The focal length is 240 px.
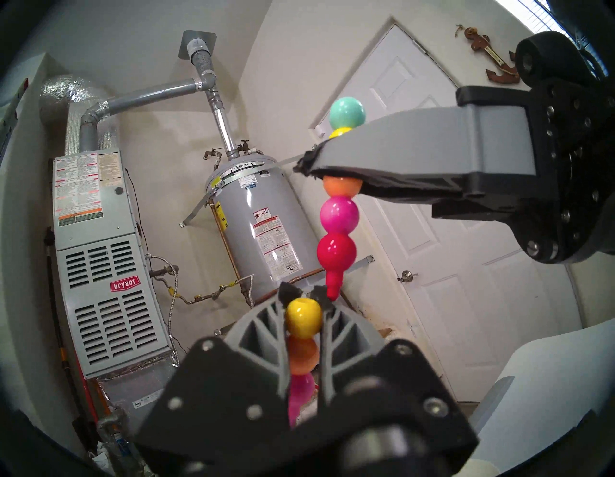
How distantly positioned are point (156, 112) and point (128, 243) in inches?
74.94

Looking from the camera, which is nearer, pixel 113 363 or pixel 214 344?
pixel 214 344

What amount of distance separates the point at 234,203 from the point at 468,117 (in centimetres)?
156.1

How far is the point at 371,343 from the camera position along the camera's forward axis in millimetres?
81

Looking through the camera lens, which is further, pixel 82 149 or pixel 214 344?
pixel 82 149

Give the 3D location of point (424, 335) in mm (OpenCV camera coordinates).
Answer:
(697, 569, 1300)

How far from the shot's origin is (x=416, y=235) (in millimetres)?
1242

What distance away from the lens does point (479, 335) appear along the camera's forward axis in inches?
42.00

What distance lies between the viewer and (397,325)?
1.42 meters

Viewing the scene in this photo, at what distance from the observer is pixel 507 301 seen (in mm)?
939

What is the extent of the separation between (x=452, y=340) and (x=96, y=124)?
2356mm

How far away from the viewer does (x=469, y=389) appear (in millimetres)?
1138

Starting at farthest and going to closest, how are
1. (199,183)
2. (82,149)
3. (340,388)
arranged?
(199,183) → (82,149) → (340,388)

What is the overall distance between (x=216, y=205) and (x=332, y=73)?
45.39 inches

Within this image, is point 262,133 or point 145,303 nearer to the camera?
point 145,303

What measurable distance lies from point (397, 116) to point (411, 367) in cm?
8.5

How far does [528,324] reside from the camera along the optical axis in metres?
0.87

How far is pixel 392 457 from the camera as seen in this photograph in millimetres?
45

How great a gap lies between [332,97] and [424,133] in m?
1.62

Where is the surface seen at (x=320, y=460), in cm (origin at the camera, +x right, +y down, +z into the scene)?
(0.3, 5.2, 4.7)

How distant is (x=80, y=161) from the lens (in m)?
0.92

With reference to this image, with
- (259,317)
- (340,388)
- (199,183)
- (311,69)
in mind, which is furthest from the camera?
(199,183)

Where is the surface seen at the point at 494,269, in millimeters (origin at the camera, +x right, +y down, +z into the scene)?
(858, 143, 967)
